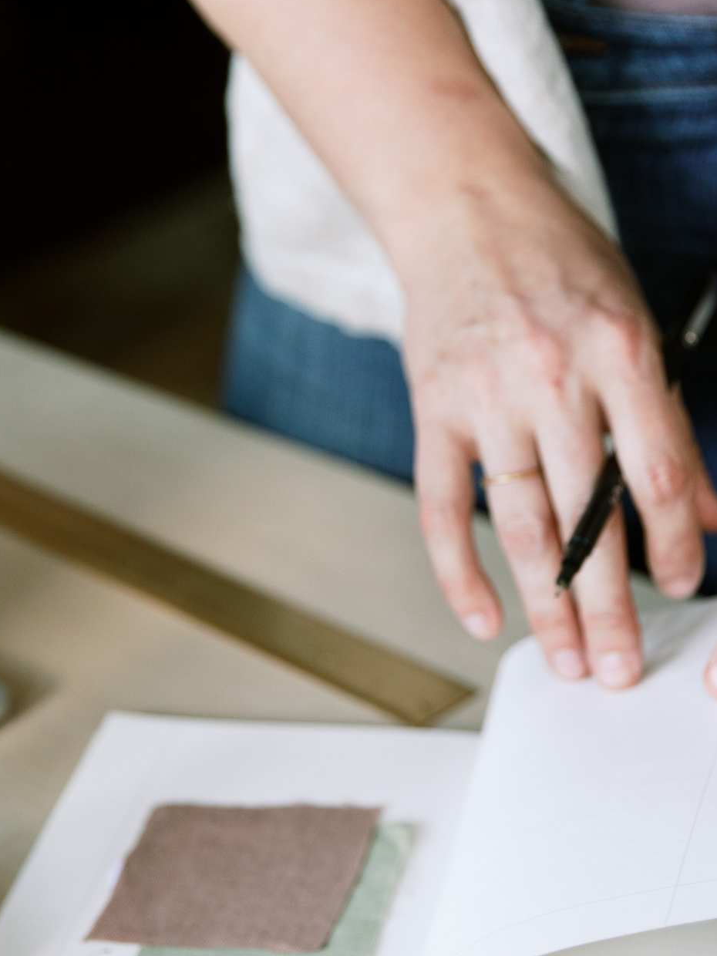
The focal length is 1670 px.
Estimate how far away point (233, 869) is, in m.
0.657
